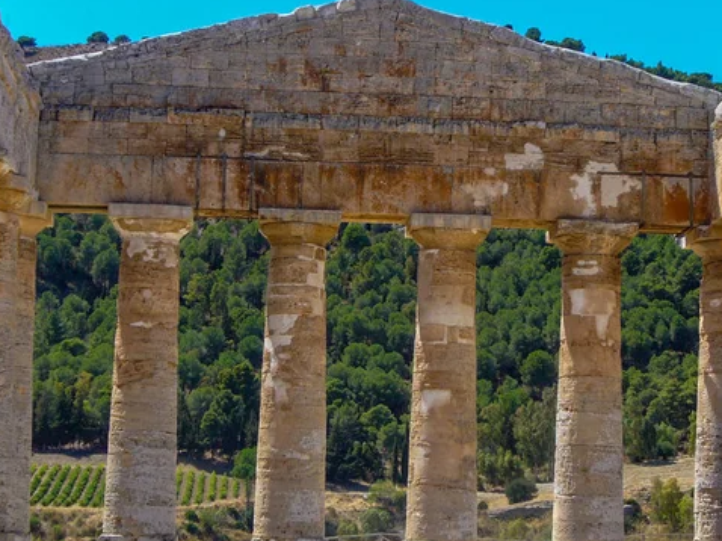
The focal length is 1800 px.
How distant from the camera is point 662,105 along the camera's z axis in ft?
118

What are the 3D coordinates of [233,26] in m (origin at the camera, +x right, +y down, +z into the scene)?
(-2.50, -4.78, 35.34)

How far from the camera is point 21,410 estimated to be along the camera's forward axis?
3521cm

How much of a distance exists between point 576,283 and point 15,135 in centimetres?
1131

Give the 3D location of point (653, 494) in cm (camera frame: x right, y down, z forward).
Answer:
(1091, 837, 6704)

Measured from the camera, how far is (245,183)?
35346mm

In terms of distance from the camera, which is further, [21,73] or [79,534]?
[79,534]

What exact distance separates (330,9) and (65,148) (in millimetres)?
5865

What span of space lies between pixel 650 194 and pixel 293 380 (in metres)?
8.03

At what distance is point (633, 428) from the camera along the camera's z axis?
78.2 m

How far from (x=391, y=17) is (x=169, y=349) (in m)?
7.87

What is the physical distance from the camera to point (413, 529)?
3442cm

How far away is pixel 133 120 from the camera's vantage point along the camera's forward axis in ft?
116

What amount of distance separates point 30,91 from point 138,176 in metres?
2.75

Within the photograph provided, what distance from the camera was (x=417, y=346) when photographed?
3567cm

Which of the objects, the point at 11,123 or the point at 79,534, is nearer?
the point at 11,123

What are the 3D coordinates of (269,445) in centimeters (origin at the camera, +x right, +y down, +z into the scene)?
(-176, 336, 3461)

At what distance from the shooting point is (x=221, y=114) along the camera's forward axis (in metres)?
35.3

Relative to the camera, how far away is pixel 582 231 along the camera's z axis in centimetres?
3545

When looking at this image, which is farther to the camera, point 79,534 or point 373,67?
point 79,534

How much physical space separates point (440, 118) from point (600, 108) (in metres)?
3.24
